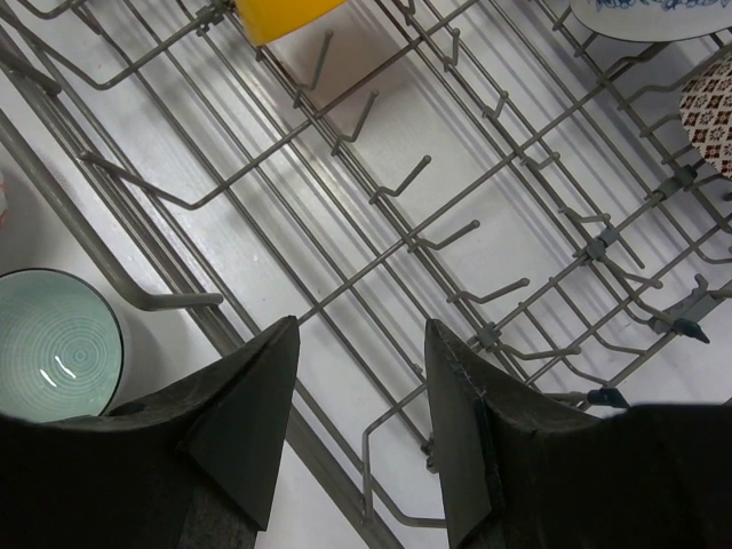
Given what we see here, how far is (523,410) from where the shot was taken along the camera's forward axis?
0.243 ft

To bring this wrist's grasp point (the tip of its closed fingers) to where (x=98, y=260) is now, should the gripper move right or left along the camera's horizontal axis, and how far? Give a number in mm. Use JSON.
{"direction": "left", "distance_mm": 79}

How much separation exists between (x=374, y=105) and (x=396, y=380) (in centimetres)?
21.4

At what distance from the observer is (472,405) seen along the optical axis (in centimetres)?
7.7

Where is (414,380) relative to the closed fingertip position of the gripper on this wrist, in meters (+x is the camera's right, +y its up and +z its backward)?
(0.036, -0.064, -0.193)

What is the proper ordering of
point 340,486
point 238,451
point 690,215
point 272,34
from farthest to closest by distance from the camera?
point 690,215, point 272,34, point 340,486, point 238,451

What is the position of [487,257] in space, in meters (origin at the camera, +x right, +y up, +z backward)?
(0.088, 0.011, -0.349)

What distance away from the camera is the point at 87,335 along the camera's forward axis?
0.320m

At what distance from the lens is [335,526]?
0.333 m

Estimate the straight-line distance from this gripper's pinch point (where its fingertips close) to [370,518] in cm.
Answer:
9.9

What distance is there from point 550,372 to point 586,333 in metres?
0.040

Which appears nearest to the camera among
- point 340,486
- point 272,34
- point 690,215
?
point 340,486

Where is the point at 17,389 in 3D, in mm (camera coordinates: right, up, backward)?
(-243, -80, -303)

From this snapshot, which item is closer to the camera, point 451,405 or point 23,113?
point 451,405

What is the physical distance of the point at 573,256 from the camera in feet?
1.090

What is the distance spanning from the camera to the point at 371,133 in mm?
352

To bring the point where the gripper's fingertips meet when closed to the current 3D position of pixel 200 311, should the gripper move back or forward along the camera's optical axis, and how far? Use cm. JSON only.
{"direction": "forward", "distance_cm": 4.4}

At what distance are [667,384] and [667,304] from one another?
0.206ft

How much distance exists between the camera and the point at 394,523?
333mm

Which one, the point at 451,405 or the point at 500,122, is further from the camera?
the point at 500,122

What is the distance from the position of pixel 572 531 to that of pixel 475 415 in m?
0.028

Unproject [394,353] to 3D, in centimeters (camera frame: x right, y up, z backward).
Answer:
(1.5, -6.2, -34.3)

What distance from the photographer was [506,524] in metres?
0.064

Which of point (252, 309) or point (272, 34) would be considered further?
point (252, 309)

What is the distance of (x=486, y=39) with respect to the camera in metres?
0.352

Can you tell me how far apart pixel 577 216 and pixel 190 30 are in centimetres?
31.7

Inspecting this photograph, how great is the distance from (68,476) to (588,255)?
338 mm
